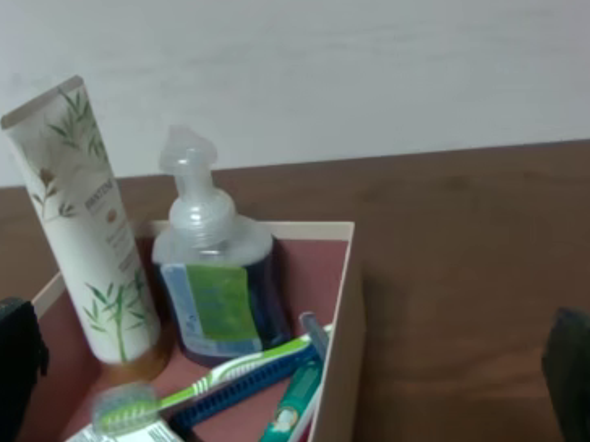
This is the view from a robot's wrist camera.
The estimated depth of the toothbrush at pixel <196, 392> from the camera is 12.3in.
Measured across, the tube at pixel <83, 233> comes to 1.9in.
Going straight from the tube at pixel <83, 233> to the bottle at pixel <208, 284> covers 3.2in.
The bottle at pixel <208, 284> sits 12.9in from the camera.
